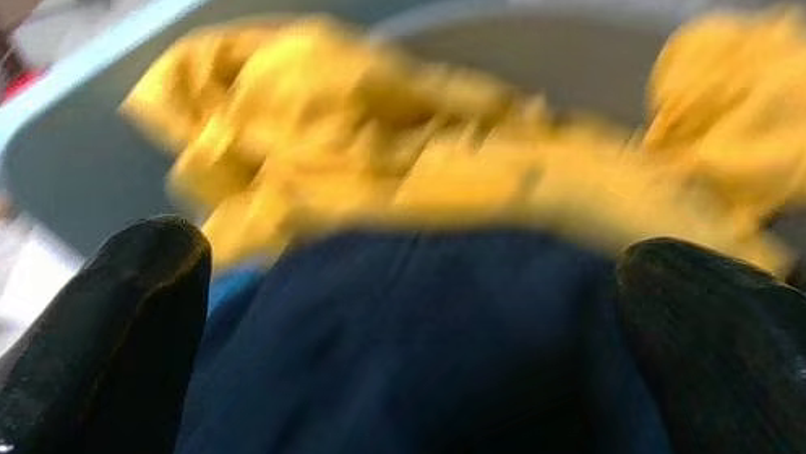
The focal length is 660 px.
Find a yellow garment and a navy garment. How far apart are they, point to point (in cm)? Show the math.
Yellow garment: pixel (767, 107), depth ≈ 31.5 cm
Navy garment: pixel (396, 432), depth ≈ 14.7 cm
Gap in the image plane ≈ 21.0 cm
Depth gap = 31.5 - 14.7 = 16.8 cm
Total distance = √(gap in the image plane² + depth gap²) = √(21.0² + 16.8²) = 26.9 cm
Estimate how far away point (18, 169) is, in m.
0.31
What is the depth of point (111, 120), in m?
0.32
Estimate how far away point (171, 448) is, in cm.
8.5
